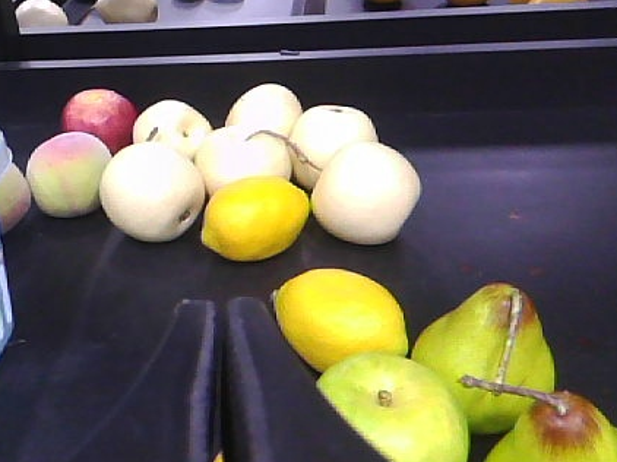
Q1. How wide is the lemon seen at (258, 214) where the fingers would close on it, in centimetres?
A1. 8.1 cm.

